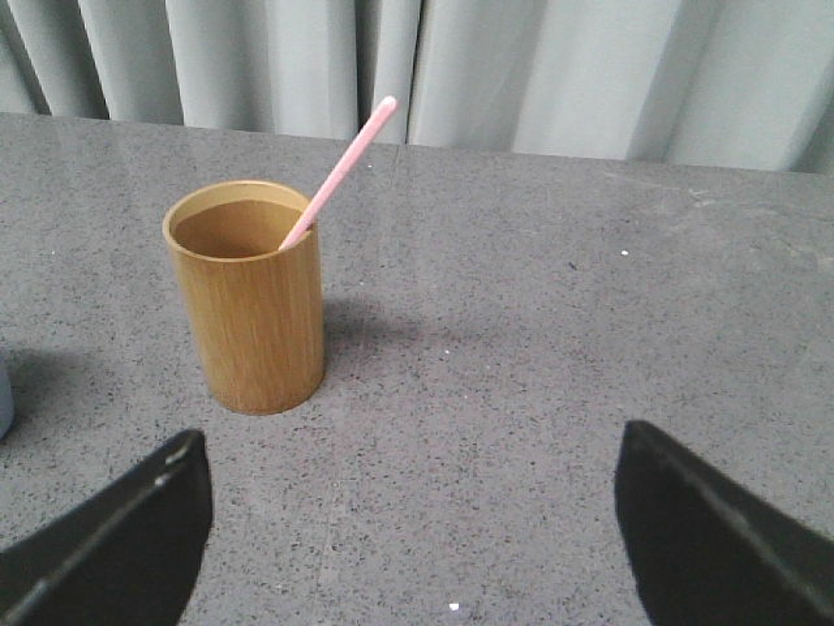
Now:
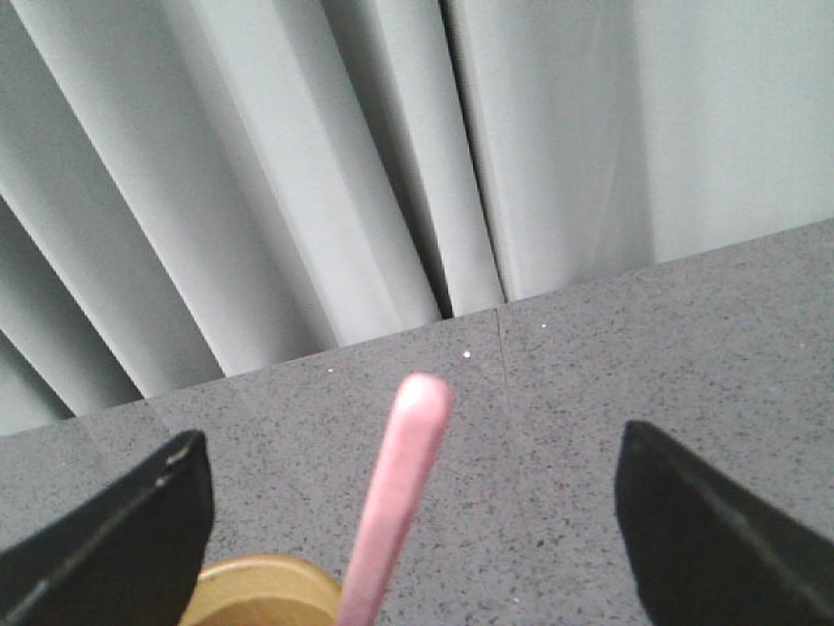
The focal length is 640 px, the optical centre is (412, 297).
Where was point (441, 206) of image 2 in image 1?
[385, 58]
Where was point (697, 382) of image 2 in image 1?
[498, 220]
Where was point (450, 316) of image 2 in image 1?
hidden
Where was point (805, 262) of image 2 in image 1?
[588, 178]
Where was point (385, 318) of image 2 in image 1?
[319, 124]
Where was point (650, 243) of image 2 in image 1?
[512, 138]
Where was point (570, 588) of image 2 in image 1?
[390, 288]
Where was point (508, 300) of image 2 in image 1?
[408, 142]
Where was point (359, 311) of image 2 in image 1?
[302, 112]
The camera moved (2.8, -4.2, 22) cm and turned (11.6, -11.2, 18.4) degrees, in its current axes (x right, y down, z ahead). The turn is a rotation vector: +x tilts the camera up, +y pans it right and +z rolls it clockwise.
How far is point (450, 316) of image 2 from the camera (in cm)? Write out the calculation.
In image 1: hidden, so can't triangulate
Depth by eye ≈ 51.0 cm
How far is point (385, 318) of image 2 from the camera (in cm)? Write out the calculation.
In image 1: (319, 124)
Lens distortion: small
With the camera's turn undone = (319, 124) rotated by (-11.6, 11.2, -18.4) degrees = (417, 274)
Parallax in y = 274 - 318 = -44 px
Pixels from centre = 274 - 297 = -23 px
Depth = (focal length × move down - pixels from centre × move ahead) / parallax = (640 × (-4.2) - (-23) × 22) / (-44) = (-2688 - (-506)) / (-44) = -2182 / (-44) = 49.6 cm
